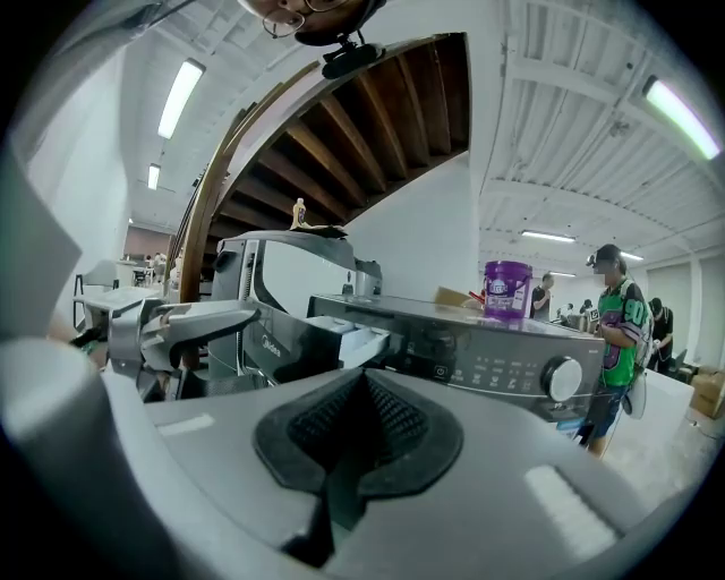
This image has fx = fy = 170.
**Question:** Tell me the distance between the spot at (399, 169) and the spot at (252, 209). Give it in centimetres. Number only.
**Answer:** 144.7

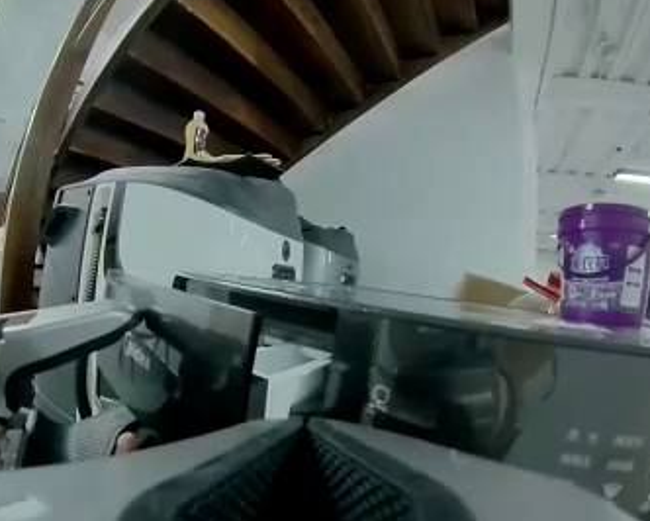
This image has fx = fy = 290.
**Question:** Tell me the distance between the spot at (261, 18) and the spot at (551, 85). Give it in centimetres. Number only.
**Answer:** 209.0

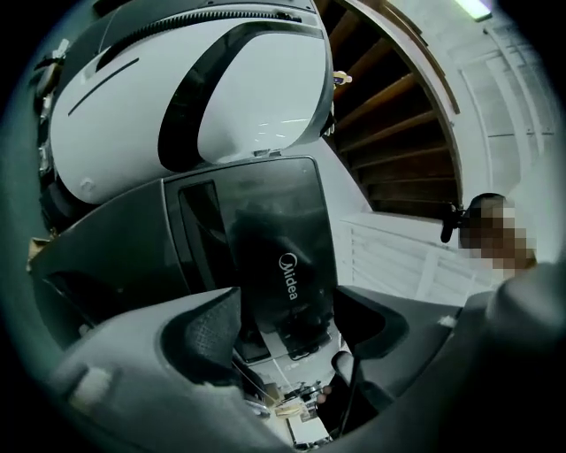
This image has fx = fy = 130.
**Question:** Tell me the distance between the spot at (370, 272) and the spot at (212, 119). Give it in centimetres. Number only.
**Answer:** 296.0

